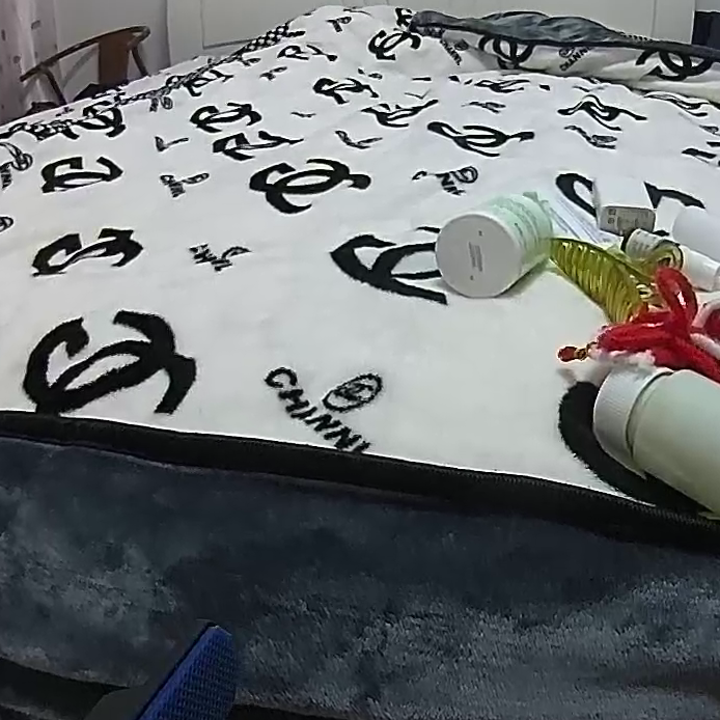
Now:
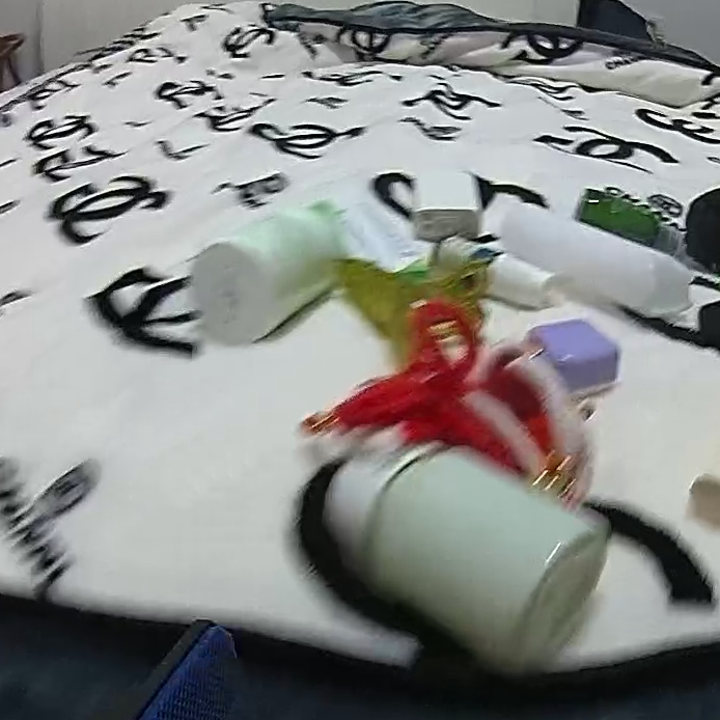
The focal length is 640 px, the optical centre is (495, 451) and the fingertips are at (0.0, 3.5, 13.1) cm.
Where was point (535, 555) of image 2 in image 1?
out of view
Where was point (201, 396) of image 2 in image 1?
[463, 332]
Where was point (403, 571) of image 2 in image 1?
[654, 449]
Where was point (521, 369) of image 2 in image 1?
out of view
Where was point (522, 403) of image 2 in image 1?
out of view
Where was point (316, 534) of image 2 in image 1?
[579, 427]
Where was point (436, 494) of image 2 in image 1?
[680, 396]
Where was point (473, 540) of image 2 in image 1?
[708, 426]
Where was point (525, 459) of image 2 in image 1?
out of view
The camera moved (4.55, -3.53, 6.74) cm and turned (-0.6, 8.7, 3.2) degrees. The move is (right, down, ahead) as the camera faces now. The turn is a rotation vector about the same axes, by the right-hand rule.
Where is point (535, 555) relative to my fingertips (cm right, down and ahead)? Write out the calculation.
Match in image 1: out of view, so can't triangulate
Estimated depth ≈ 14.1 cm
Right of the camera = (x − centre x) × depth ÷ focal length = (535 − 495) × 14.1 ÷ 640 = 0.9 cm
Down from the camera = (y − centre y) × depth ÷ focal length = (555 − 451) × 14.1 ÷ 640 = 2.3 cm
Offset = (right, down, depth) − fingertips = (0.9, 2.3, 14.1) − (0.0, 3.5, 13.1) = (0.9, -1.2, 1.0) cm
Between the fingers? maybe
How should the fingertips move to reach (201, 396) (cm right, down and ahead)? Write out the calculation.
Match in image 1: (463, 332)
Lens distortion: too large to triangulate
Estimated depth ≈ 21.8 cm
Right of the camera ≈ -10.9 cm
Down from the camera ≈ -2.0 cm
Offset = (right, down, depth) − fingertips = (-10.9, -2.0, 21.8) − (0.0, 3.5, 13.1) = (-10.9, -5.5, 8.7) cm
Between the fingers? no
